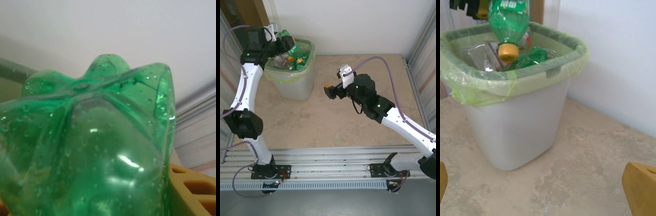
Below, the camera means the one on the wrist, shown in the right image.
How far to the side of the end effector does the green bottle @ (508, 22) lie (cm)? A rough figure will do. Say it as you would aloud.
Left by four centimetres.
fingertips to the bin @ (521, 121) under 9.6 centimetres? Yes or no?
No.
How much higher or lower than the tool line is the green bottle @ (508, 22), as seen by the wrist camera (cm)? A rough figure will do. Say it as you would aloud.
Up by seven centimetres.
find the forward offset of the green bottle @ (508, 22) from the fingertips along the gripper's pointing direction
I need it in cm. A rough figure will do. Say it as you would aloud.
Twenty-one centimetres.
